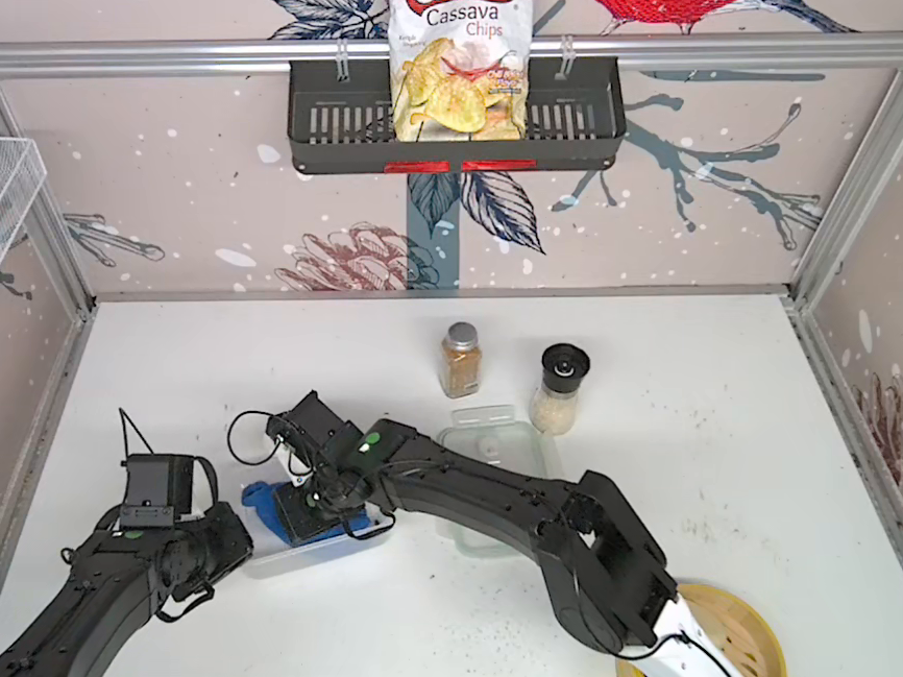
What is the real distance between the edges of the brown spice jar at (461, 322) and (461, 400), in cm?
11.1
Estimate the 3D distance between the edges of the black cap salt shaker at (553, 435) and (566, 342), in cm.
13.9
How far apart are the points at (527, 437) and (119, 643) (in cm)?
62.8
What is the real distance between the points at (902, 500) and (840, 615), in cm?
24.7
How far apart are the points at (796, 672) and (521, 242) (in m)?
0.70
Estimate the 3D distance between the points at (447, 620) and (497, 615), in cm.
5.9
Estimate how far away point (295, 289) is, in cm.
126.9
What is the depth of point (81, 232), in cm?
118.7
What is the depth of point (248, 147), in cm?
109.4
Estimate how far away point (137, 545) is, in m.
0.64
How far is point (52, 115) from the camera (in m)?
1.02
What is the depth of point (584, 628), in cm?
62.3
